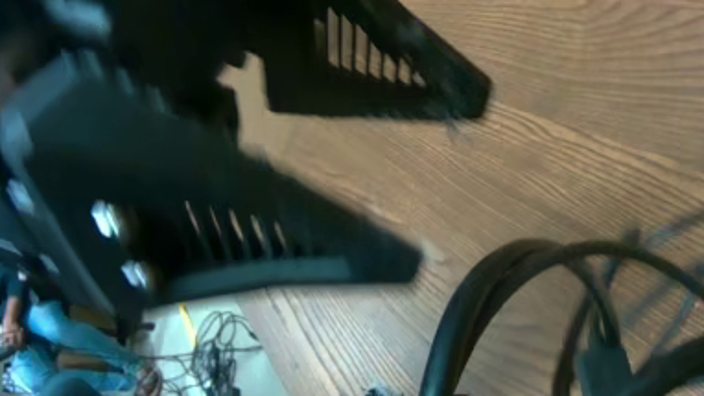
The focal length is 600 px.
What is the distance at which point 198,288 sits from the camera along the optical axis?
147mm

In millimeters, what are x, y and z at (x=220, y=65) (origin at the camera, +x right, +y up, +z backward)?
(-38, 39, -185)

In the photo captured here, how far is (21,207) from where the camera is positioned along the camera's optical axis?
0.141 m

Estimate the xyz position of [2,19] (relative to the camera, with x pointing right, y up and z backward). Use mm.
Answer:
(-71, 37, -134)

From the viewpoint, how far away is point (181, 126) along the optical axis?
11.9 cm

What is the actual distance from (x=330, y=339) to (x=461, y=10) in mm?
421

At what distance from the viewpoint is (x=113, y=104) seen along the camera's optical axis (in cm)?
11.7

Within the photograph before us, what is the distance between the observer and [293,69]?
0.628 ft

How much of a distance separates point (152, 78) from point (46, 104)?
0.129 feet

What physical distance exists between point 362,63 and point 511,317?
0.377 meters

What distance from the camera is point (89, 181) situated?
121 millimetres

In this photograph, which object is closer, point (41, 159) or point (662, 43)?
point (41, 159)

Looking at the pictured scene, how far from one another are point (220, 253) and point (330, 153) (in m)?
0.717

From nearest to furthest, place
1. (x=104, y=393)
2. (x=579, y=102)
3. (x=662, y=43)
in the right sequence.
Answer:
(x=662, y=43), (x=579, y=102), (x=104, y=393)

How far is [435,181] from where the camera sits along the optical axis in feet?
2.114

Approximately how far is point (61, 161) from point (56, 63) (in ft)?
0.061

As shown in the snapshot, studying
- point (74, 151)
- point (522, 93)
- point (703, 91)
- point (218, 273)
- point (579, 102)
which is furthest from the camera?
point (522, 93)

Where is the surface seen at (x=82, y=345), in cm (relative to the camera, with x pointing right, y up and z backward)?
(-136.3, -75.7, -326.7)

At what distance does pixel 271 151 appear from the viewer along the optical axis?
99.6 cm

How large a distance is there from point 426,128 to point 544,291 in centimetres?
27.0

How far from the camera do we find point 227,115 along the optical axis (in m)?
0.187

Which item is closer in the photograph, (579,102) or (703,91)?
(703,91)
